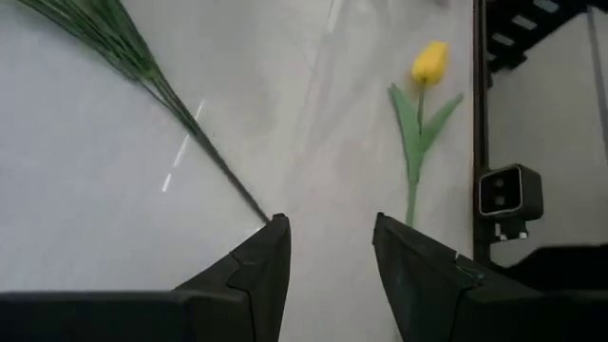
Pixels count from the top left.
left or right from the fingertips to the yellow tulip	right
forward reach from the jaw tips to the yellow tulip	24.0 cm
Wrist image vertical direction from the tool axis for the yellow tulip	up
